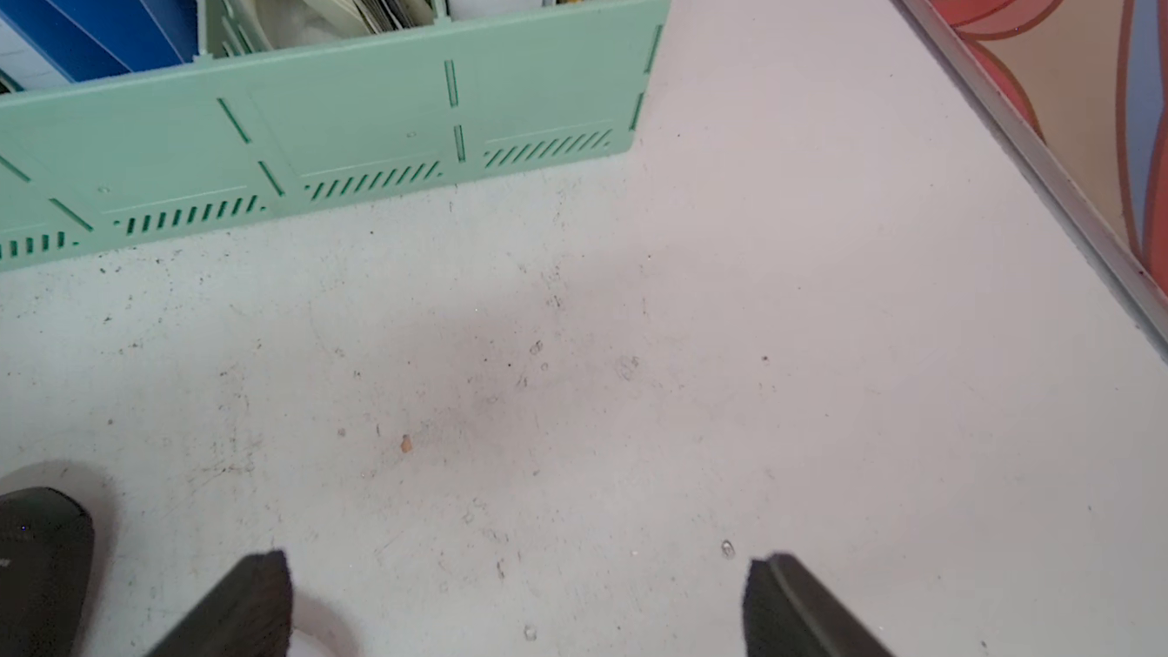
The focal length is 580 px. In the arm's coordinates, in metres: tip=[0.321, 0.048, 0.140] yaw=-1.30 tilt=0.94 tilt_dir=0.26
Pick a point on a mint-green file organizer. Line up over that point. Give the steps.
Mint-green file organizer: pixel (176, 169)
Going straight down, the gripper lands at: (525, 585)
Error right in the image ≈ -0.141 m
Error up in the image ≈ 0.135 m
Image right, in the arm's axes = (cos(yaw), sin(yaw)) = (cos(-1.30), sin(-1.30)) = (0.267, -0.964)
Image up, in the arm's axes = (-sin(yaw), cos(yaw)) = (0.964, 0.267)
Move = error right × image right + error up × image up = -0.141 × (0.267, -0.964) + 0.135 × (0.964, 0.267) = (0.092, 0.172) m
Target = tip + move = (0.321, 0.048) + (0.092, 0.172) = (0.413, 0.220) m
Distance to move = √(0.092² + 0.172²) = 0.195 m
Lined up before the move (within 0.02 m)? 0.195 ≥ 0.02, so no
